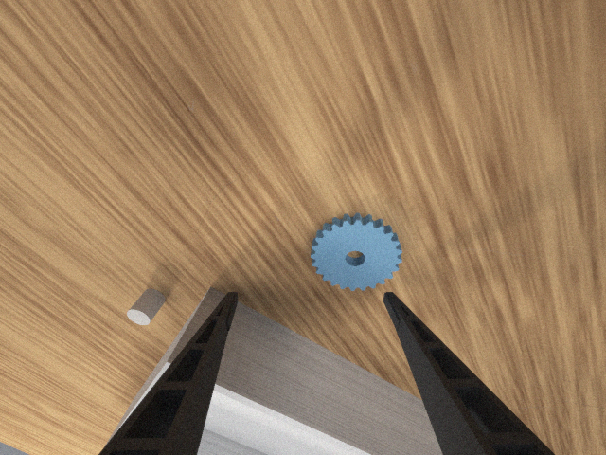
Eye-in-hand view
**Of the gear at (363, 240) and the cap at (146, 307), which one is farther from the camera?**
The cap

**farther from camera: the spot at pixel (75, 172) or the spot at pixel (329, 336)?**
The spot at pixel (329, 336)

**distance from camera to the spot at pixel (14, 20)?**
11.5 centimeters

